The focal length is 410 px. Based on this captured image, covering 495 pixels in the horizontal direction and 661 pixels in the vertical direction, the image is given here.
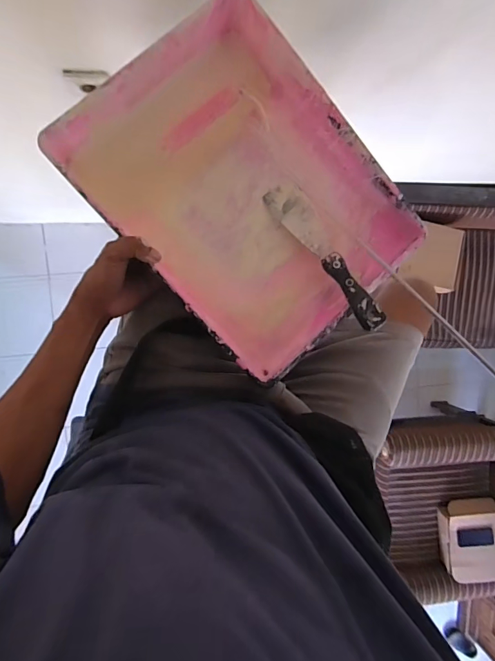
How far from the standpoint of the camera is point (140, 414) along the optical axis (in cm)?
44.3

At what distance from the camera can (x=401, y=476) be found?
83.56 inches

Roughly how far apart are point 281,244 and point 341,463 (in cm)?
26.3

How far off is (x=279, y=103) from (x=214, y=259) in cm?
21.4

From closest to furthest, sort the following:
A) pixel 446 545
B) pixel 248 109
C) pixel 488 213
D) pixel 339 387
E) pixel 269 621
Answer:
pixel 269 621 < pixel 248 109 < pixel 339 387 < pixel 488 213 < pixel 446 545

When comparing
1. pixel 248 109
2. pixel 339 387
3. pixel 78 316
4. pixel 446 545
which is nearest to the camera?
pixel 78 316

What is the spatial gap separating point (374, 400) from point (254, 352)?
182mm

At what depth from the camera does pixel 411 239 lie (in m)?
0.510

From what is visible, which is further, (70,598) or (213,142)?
(213,142)

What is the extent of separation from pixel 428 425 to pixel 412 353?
1631 mm

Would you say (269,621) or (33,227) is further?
(33,227)

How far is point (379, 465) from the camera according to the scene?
2.035m

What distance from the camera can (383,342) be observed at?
563 millimetres

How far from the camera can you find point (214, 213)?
0.492 m

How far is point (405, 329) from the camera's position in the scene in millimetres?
577

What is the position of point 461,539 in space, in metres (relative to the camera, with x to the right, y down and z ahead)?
(1.091, 1.064, 2.110)

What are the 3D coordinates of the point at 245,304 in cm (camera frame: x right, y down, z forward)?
(-0.3, -3.1, 49.9)

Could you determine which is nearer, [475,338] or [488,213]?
[488,213]

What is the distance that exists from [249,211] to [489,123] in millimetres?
1388

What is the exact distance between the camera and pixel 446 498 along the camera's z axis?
2.122m

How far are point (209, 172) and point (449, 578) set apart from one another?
97.07 inches

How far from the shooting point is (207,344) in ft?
1.553

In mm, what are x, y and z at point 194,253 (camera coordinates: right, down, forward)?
(-62, -90, 486)
